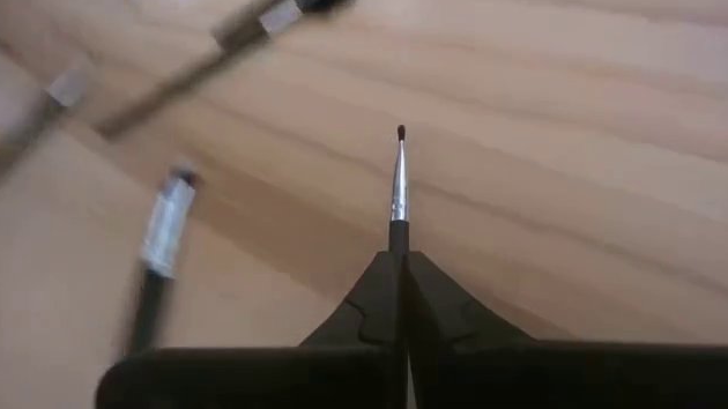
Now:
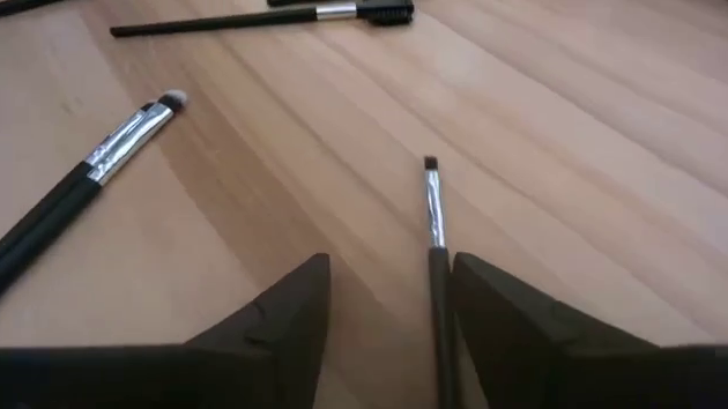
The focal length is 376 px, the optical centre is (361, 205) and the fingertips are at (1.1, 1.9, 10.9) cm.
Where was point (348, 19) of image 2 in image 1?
[298, 20]
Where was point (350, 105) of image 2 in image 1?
[341, 102]
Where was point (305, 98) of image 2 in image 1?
[298, 115]
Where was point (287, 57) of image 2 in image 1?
[262, 84]
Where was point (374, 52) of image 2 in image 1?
[338, 41]
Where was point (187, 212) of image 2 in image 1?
[251, 265]
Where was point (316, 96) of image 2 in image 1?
[306, 109]
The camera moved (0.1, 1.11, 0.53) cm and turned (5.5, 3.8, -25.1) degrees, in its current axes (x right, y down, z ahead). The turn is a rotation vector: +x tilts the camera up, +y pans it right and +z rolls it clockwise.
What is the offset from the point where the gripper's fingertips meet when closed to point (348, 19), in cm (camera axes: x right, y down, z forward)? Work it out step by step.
Same point in image 1: (298, 20)
Lens distortion: small
Without the rotation = (298, 20) rotated by (-5.5, -3.8, 25.1) degrees = (350, 47)
Shift in y = 47 − 19 = 28 px
Pixels from centre = 47 − 205 = -158 px
Depth = (focal length × move down − pixels from centre × move ahead) / shift = (376 × 1.11 − (-158) × 0.53) / 28 = (417.36 − (-83.74)) / 28 = 501.1 / 28 = 17.9 cm
Right of the camera = (x − centre x) × depth / focal length = (348 − 361) × 17.9 / 376 = -0.6 cm
Down from the camera = (y − centre y) × depth / focal length = (19 − 205) × 17.9 / 376 = -8.9 cm
Offset = (right, down, depth) − fingertips = (-0.6, -8.9, 17.9) − (1.1, 1.9, 10.9) = (-1.7, -10.8, 7.0) cm
Is that point where the fingertips would close? no
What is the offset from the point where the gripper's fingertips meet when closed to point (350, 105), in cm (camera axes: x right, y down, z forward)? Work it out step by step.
Same point in image 1: (341, 102)
Lens distortion: small
Without the rotation = (341, 102) rotated by (-5.5, -3.8, 25.1) degrees = (354, 135)
Shift in y = 135 − 105 = 30 px
Pixels from centre = 135 − 205 = -70 px
Depth = (focal length × move down − pixels from centre × move ahead) / shift = (376 × 1.11 − (-70) × 0.53) / 30 = (417.36 − (-37.1)) / 30 = 454.46 / 30 = 15.1 cm
Right of the camera = (x − centre x) × depth / focal length = (350 − 361) × 15.1 / 376 = -0.4 cm
Down from the camera = (y − centre y) × depth / focal length = (105 − 205) × 15.1 / 376 = -4.0 cm
Offset = (right, down, depth) − fingertips = (-0.4, -4.0, 15.1) − (1.1, 1.9, 10.9) = (-1.5, -5.9, 4.2) cm
Is that point where the fingertips would close? no
